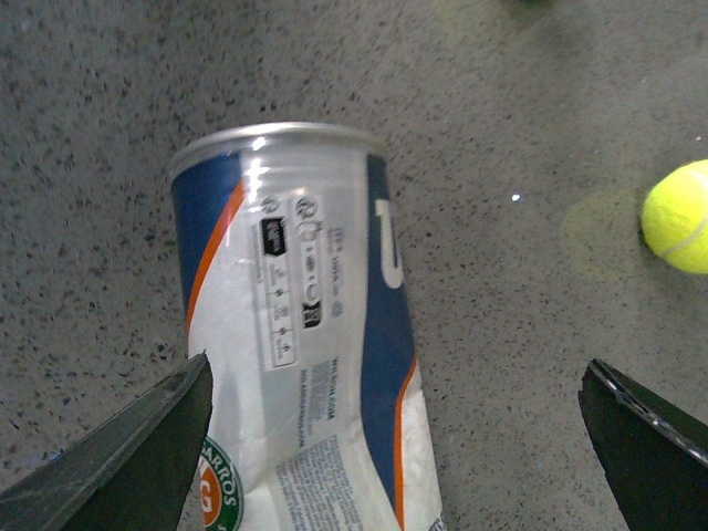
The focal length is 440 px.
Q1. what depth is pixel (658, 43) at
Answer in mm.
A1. 336

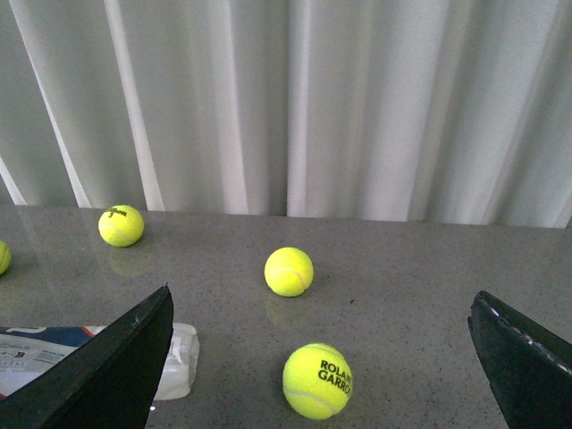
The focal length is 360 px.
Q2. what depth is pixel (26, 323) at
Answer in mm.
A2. 455

